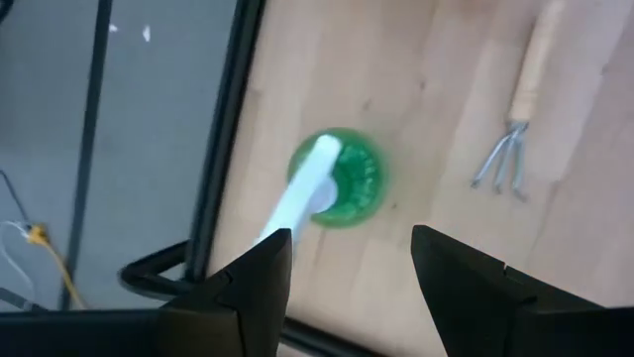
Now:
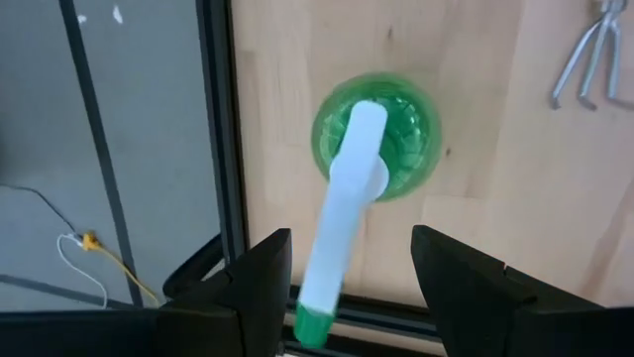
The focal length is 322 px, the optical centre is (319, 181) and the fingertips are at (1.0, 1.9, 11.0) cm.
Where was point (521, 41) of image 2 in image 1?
[458, 134]
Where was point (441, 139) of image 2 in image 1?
[387, 190]
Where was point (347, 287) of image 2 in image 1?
[289, 309]
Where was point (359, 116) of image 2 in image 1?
[321, 145]
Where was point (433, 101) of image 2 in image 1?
[388, 161]
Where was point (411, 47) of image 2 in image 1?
[379, 118]
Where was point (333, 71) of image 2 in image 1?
[318, 121]
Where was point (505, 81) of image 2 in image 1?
[444, 160]
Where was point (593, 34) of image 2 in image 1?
[506, 142]
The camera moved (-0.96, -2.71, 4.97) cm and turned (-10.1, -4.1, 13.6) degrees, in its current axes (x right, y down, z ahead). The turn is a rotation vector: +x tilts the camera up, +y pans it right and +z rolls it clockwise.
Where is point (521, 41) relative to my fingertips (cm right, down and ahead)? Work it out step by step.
Match in image 1: (458, 134)
Lens distortion: small
Corrected for the turn = (458, 134) rotated by (10.1, 4.1, -13.6) degrees = (471, 34)
Parallax in x = 471 − 521 = -50 px
Pixels from centre = 471 − 319 = 152 px
Depth = (focal length × move right − pixels from centre × move ahead) ÷ parallax = (322 × (-0.96) − 152 × 4.97) ÷ (-50) = (-309.12 − 755.44) ÷ (-50) = -1064.56 ÷ (-50) = 21.3 cm
Right of the camera ≈ 13.6 cm
Down from the camera ≈ -9.4 cm
From the fingertips = (right, down, depth) − fingertips = (13.6, -9.4, 21.3) − (1.0, 1.9, 11.0) = (12.6, -11.3, 10.3) cm
Between the fingers? no
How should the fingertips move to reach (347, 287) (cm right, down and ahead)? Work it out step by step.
Match in image 1: (289, 309)
Lens distortion: small
Corrected for the turn = (289, 309) rotated by (10.1, 4.1, -13.6) degrees = (336, 248)
Parallax in y = 248 − 287 = -39 px
Pixels from centre = 248 − 181 = 67 px
Depth = (focal length × move down − pixels from centre × move ahead) ÷ parallax = (322 × (-2.71) − 67 × 4.97) ÷ (-39) = (-872.62 − 332.99) ÷ (-39) = -1205.61 ÷ (-39) = 30.9 cm
Right of the camera = (x − centre x) × depth ÷ focal length = (347 − 319) × 30.9 ÷ 322 = 2.7 cm
Down from the camera = (y − centre y) × depth ÷ focal length = (287 − 181) × 30.9 ÷ 322 = 10.2 cm
From the fingertips = (right, down, depth) − fingertips = (2.7, 10.2, 30.9) − (1.0, 1.9, 11.0) = (1.7, 8.3, 19.9) cm
Between the fingers? no
